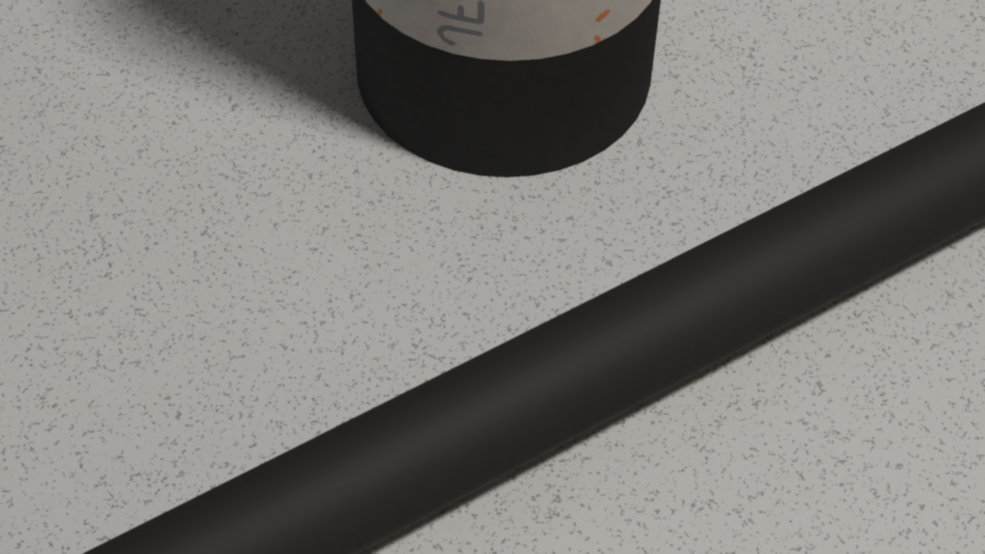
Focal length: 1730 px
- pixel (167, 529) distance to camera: 13.1 in.
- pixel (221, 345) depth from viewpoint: 15.4 in.
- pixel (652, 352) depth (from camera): 14.3 in.
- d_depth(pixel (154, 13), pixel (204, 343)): 2.6 in.
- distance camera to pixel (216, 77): 17.4 in.
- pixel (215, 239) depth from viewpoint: 16.1 in.
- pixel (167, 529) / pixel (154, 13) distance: 6.8 in.
